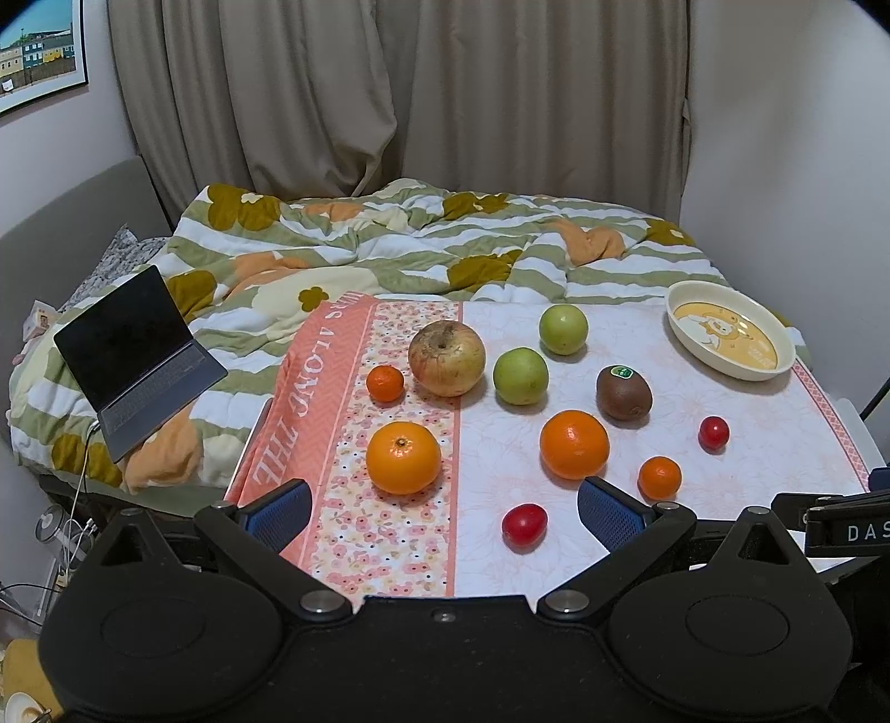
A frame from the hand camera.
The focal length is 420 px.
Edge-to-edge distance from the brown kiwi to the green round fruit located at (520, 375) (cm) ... 4.9
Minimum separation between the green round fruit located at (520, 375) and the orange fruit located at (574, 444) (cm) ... 4.5
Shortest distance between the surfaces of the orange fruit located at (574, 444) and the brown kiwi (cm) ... 4.6
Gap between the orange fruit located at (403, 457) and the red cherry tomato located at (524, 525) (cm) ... 6.1
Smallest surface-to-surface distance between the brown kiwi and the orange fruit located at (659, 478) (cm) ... 5.5
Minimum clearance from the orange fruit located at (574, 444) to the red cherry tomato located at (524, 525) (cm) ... 3.6
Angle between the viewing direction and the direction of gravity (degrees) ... 49
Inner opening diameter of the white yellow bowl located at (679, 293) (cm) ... 19.1
